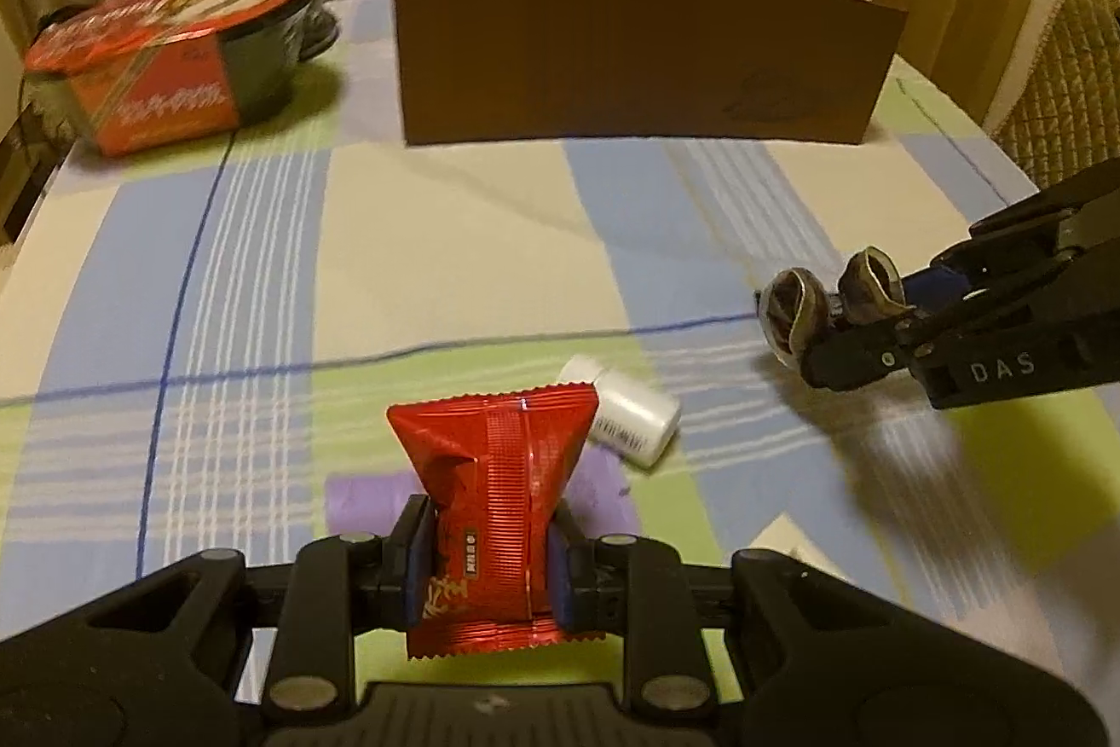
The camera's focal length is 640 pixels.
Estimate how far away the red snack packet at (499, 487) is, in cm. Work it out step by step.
Real size: about 6.0 cm
Opposite edges: (491, 394), (514, 648)
Apparent size = sqrt((514 - 491)^2 + (648 - 394)^2) = 255 px
Depth = focal length * real size / apparent size = 640 * 6.0 / 255 = 15.1 cm
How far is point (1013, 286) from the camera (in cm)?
13.6
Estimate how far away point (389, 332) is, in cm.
28.5
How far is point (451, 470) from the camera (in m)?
0.141
